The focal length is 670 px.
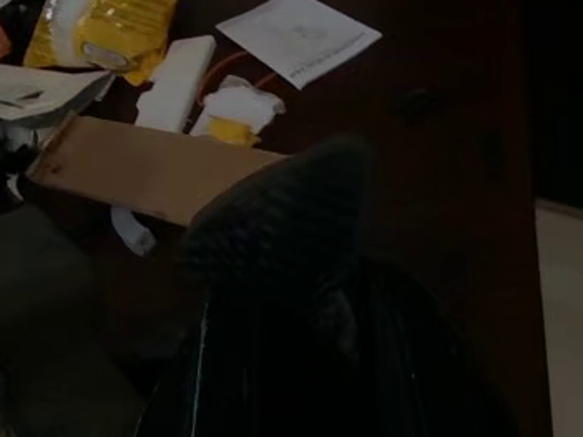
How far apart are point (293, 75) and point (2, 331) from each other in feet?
0.82

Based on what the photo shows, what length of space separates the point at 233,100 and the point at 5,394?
0.24 meters

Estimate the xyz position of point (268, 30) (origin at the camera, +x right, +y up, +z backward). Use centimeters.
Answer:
(-1.3, 10.6, -37.4)

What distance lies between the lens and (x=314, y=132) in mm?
306

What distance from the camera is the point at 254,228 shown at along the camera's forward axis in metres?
0.09

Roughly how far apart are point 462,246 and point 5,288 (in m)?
0.17

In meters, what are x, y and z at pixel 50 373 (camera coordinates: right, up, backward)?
(-0.041, -0.026, -0.113)

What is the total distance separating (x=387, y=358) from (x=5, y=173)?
0.29 meters

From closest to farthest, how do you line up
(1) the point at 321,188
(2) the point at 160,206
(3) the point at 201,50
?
(1) the point at 321,188
(2) the point at 160,206
(3) the point at 201,50

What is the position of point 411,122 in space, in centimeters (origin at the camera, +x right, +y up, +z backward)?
(5.2, 4.2, -29.3)

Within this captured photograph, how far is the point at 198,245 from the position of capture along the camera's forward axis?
92 millimetres

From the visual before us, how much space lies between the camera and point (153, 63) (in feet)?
1.22

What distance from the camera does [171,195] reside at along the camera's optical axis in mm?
278

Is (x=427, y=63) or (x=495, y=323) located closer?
(x=495, y=323)

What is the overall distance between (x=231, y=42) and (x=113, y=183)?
0.424ft

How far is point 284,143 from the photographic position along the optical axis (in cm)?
30.7

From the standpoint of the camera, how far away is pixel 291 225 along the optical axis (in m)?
0.09

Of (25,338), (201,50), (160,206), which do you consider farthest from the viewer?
(201,50)

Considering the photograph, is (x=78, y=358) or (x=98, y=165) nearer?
(x=78, y=358)

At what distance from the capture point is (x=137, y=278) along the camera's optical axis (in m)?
0.27

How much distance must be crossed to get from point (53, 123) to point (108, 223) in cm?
7.0

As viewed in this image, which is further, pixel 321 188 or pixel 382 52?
pixel 382 52

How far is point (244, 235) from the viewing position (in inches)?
3.56
